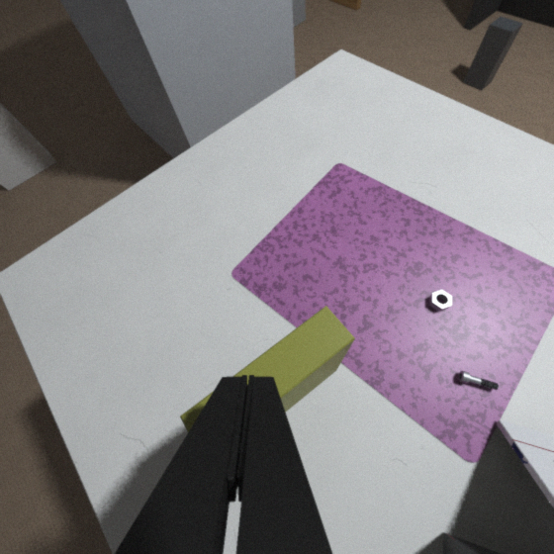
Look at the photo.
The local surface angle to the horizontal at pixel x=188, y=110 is 90°.
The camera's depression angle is 64°.
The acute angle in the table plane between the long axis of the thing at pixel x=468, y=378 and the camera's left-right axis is 19°.
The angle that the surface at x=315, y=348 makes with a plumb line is 90°.
